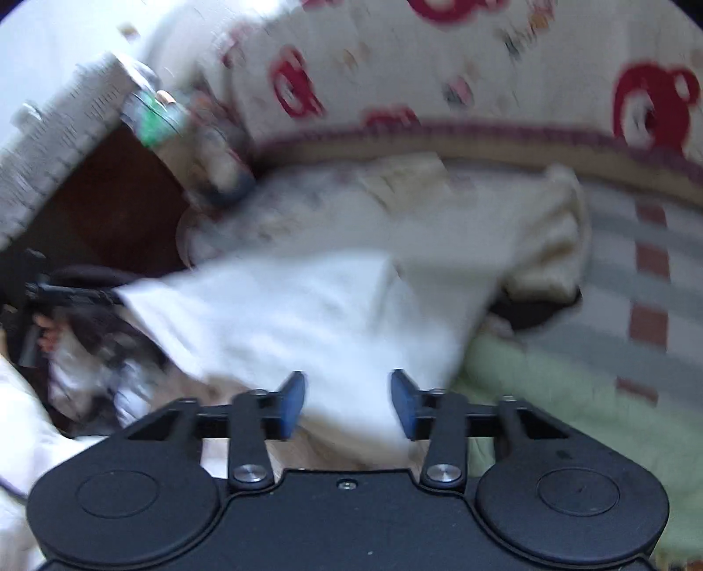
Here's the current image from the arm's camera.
Which one is more distant from the lens: pixel <570, 402> or pixel <264, 202>? Answer in a sentence. -> Between pixel <570, 402> and pixel <264, 202>, the object deeper in the scene is pixel <264, 202>.
Could you tell me how far apart pixel <466, 242> and pixel <619, 301> really are? Answer in a sentence. -> As the crow flies, pixel <466, 242> to pixel <619, 301> is 29.0 cm.
How do pixel <619, 301> and pixel <466, 242> compare, which is closer to the camera? Answer in a sentence. -> When pixel <619, 301> and pixel <466, 242> are compared by distance to the camera, the closer is pixel <619, 301>.
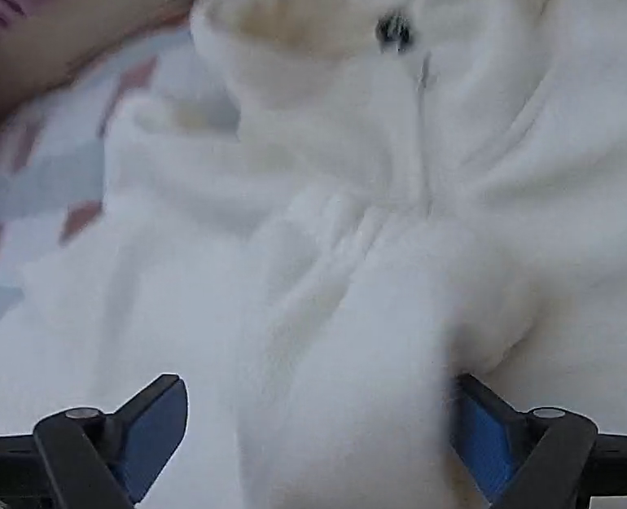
Which one is more distant from the lens: pixel <270, 37> or pixel <50, 11>? Answer in a sentence. -> Between pixel <270, 37> and pixel <50, 11>, the object deeper in the scene is pixel <50, 11>.
Could you tell me how far apart pixel <50, 11> and pixel <416, 89> really are? Answer in a sentence. -> As the crow flies, pixel <50, 11> to pixel <416, 89> is 43.7 cm.
How do pixel <622, 257> and pixel <394, 154> compare, which is closer to the camera? Answer in a sentence. -> When pixel <622, 257> and pixel <394, 154> are compared by distance to the camera, the closer is pixel <622, 257>.
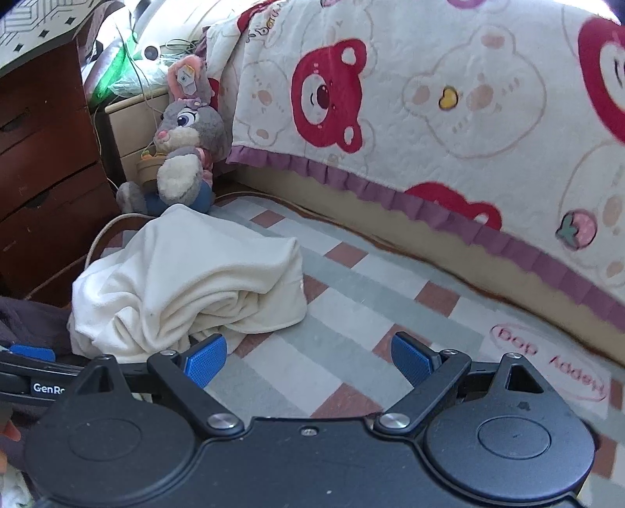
Which one is more distant from the lens: pixel <315, 397> or pixel <286, 24>? Answer in a sentence. -> Between pixel <315, 397> and pixel <286, 24>, the object deeper in the scene is pixel <286, 24>.
Could you tell me how far apart pixel <422, 184> and pixel <286, 24> really are? Answer in a sentence. -> As the crow flies, pixel <422, 184> to pixel <286, 24> is 49.5 cm.
How do pixel <524, 152> and pixel <384, 115> compare, which is closer to the camera? Answer in a sentence. -> When pixel <524, 152> and pixel <384, 115> are compared by distance to the camera, the closer is pixel <524, 152>.
